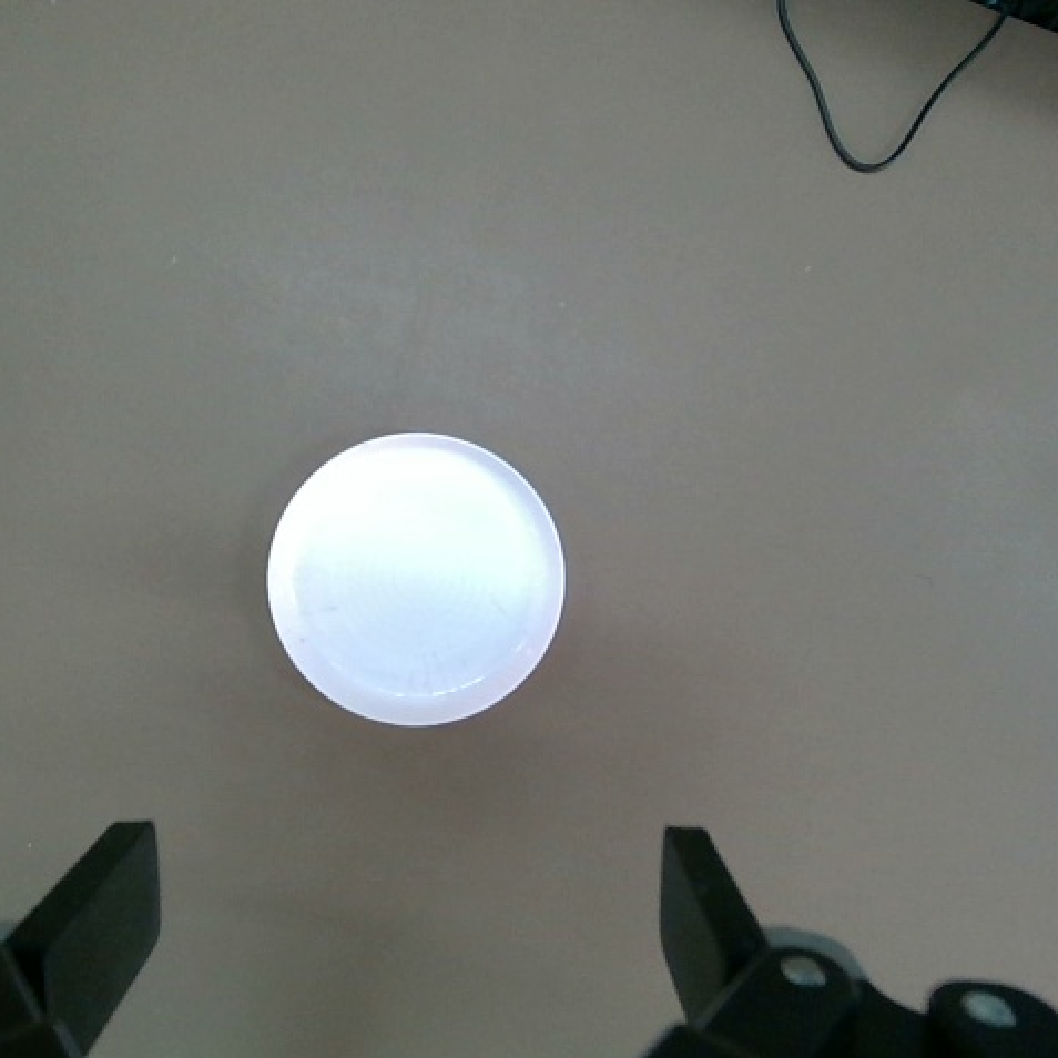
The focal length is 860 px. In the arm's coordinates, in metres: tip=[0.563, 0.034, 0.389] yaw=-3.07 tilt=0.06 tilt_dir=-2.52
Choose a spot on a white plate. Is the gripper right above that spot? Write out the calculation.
White plate: at (418, 555)
Where the gripper would land: (422, 578)
Offset right in the image ≈ -0.002 m
Offset up in the image ≈ 0.015 m
Image right, in the arm's axes = (cos(yaw), sin(yaw)) = (cos(-3.07), sin(-3.07)) = (-0.997, -0.072)
Image up, in the arm's axes = (-sin(yaw), cos(yaw)) = (0.072, -0.997)
Move = offset right × image right + offset up × image up = -0.002 × (-0.997, -0.072) + 0.015 × (0.072, -0.997) = (0.003, -0.015) m
New position = tip + move = (0.563, 0.034) + (0.003, -0.015) = (0.566, 0.019) m
Length of the move = √(0.003² + (-0.015)²) = 0.015 m
Lined up (within 0.02 m)? 0.015 < 0.02, so yes
